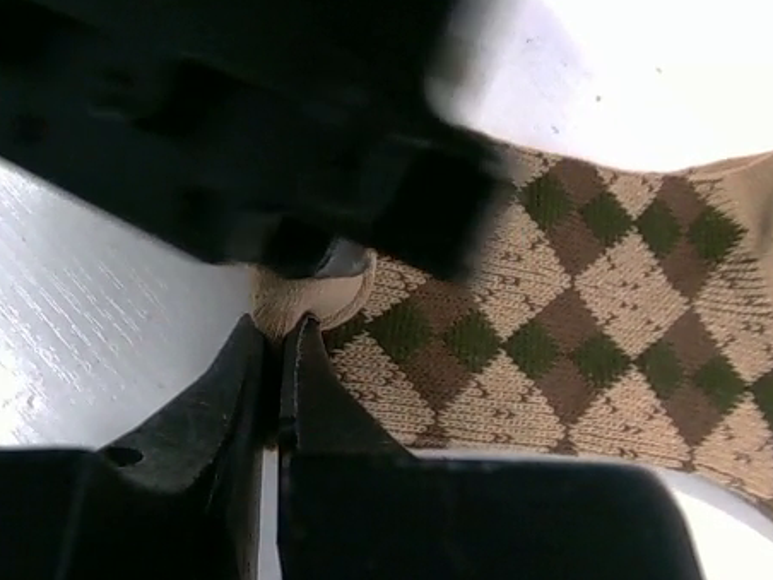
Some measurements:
Input: What lateral correction lines the TCP up with the fabric at (643, 319), in inches? Use a full sentence.
Output: The arm's lateral step to align the jaws with the fabric at (643, 319) is 3.6 in to the right.
Input: What's the approach distance from the fingertips to the fabric at (643, 319), in inches? Use a full sentence.
Output: Along where the gripper points, the separation between its tips and the fabric at (643, 319) is 0.5 in.
